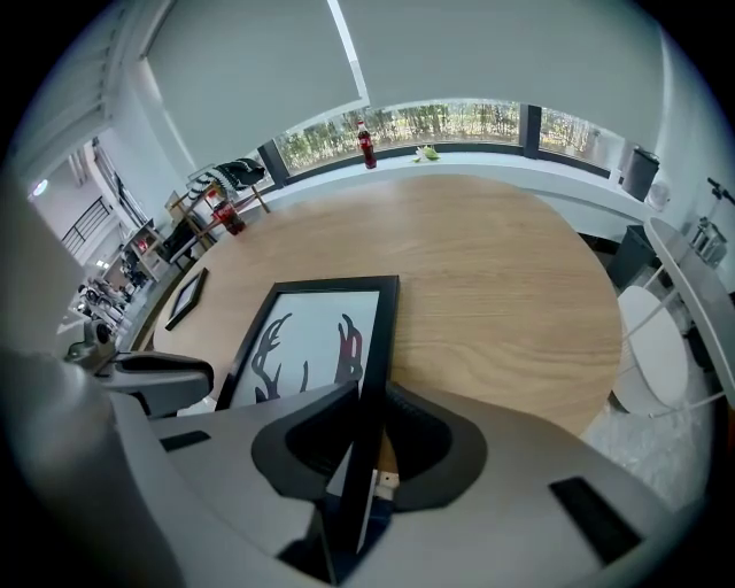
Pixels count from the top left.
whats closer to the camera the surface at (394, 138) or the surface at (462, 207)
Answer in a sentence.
It's the surface at (462, 207).
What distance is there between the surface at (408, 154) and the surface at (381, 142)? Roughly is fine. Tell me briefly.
Close to 8 inches.
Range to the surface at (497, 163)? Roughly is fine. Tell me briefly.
Looks like 23 inches.
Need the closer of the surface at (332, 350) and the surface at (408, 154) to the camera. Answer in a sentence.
Pretty sure it's the surface at (332, 350).
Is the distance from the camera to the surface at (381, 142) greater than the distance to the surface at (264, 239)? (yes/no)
Yes
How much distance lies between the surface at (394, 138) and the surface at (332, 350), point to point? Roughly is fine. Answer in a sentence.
I'd say 51 inches.
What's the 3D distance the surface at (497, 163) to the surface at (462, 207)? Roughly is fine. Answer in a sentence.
I'd say 29 inches.
